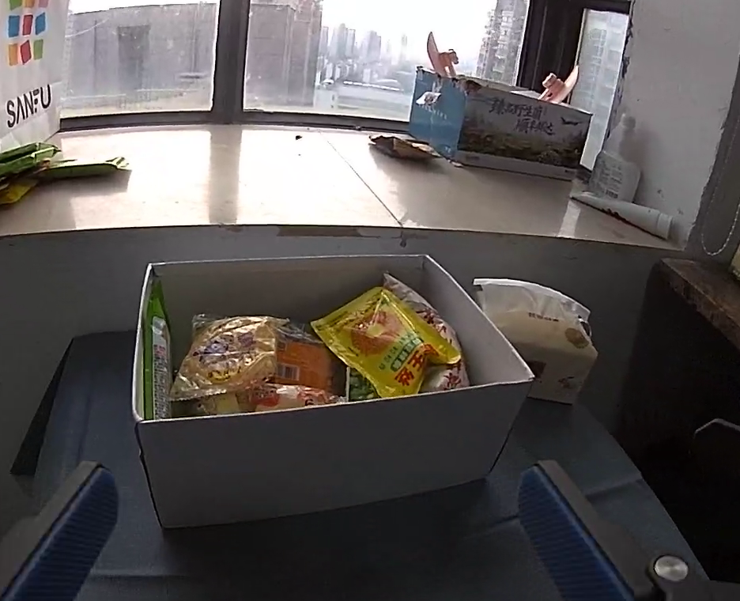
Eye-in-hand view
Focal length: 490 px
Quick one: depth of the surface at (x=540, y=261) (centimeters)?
63.2 centimeters
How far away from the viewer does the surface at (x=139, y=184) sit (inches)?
22.2 inches
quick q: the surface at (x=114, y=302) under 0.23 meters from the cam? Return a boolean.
false
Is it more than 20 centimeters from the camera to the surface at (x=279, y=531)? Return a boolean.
true
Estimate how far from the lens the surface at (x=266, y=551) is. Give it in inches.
12.6 inches
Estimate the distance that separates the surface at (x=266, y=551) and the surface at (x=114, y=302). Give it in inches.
12.9 inches
